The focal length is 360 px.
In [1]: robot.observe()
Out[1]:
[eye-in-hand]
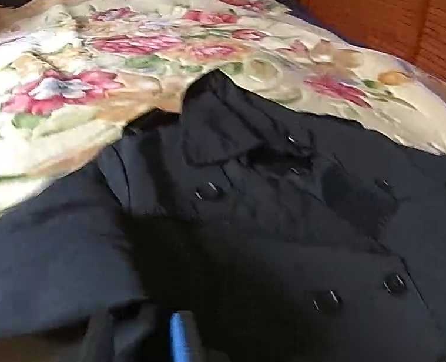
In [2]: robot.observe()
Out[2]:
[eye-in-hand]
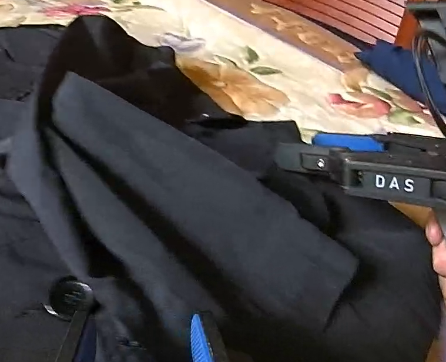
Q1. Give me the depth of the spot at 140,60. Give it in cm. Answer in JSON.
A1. {"value_cm": 35.3}

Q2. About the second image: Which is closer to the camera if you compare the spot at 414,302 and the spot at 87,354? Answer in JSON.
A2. {"value": "spot at 87,354"}

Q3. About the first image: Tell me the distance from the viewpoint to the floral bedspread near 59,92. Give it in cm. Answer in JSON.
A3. {"value_cm": 51.8}

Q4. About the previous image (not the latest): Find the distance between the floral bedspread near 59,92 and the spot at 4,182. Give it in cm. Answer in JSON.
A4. {"value_cm": 24.2}

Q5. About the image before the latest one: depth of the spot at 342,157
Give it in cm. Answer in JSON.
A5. {"value_cm": 43.5}

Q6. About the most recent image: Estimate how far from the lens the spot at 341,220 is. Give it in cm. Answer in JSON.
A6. {"value_cm": 19.8}

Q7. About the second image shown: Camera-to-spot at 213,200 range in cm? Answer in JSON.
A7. {"value_cm": 16.9}

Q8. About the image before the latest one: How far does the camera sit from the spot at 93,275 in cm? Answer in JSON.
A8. {"value_cm": 16.0}

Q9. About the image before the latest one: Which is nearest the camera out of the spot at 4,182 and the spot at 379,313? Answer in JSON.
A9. {"value": "spot at 379,313"}

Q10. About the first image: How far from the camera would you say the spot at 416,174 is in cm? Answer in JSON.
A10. {"value_cm": 42.3}

